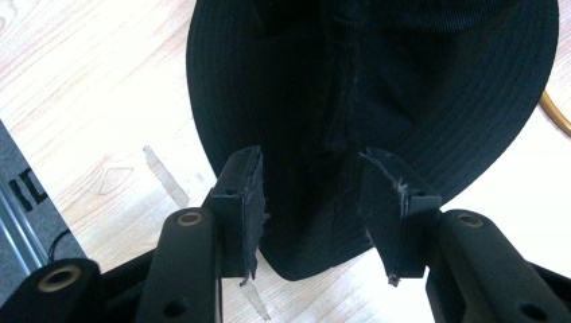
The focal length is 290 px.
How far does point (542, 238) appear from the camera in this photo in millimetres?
184

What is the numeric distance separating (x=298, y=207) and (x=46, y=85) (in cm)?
22.8

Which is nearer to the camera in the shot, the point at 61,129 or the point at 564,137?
the point at 564,137

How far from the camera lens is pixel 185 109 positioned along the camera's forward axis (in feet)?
0.72

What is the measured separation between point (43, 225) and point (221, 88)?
106.2cm

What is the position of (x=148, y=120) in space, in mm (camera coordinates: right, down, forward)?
(-104, -32, 222)

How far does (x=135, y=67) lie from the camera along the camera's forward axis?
229 mm

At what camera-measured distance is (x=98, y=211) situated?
0.711 ft

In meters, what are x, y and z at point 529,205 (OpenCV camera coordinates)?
(0.158, 0.028, 0.187)

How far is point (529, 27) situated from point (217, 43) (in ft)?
0.70

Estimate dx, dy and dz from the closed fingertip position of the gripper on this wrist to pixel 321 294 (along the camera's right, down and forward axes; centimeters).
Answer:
(1.4, 8.1, 8.1)

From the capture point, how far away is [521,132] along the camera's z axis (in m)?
0.19

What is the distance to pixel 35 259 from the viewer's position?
36.35 inches

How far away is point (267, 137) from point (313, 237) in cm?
7.0

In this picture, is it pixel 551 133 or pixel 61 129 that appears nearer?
pixel 551 133

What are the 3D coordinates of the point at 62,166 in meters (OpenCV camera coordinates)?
(-0.173, 0.003, 0.224)

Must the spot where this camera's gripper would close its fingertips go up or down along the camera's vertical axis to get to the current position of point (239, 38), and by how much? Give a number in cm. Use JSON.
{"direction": "up", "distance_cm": 9.6}

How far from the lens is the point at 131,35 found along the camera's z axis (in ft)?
0.76

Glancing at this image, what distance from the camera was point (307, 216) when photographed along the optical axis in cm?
17.6

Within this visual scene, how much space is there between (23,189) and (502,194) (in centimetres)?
126.1

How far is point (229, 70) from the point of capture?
8.20 inches

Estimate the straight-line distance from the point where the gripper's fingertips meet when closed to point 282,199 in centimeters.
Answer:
7.4

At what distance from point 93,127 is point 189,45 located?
98 millimetres

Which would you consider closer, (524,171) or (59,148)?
(524,171)

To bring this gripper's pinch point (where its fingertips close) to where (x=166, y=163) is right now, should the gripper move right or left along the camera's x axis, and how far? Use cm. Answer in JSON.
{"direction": "left", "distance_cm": 9.8}
